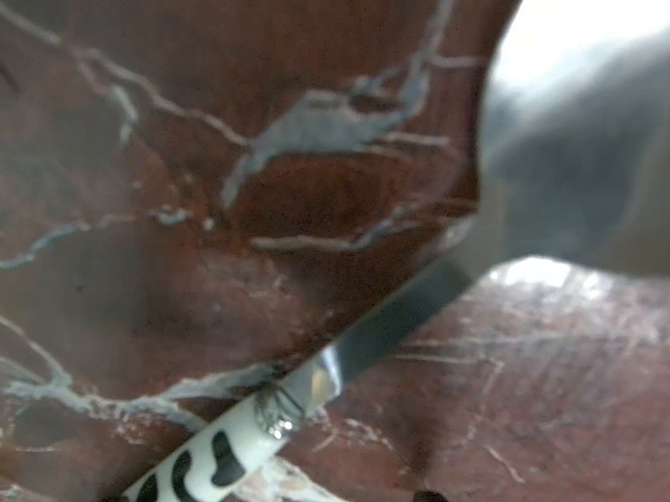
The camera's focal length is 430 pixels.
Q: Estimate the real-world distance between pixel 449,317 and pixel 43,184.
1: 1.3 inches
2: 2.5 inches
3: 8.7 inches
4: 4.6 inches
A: 2
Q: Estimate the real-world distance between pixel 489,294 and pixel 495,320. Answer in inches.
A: 0.2 inches
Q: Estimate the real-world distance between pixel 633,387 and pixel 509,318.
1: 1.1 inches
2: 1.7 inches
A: 1
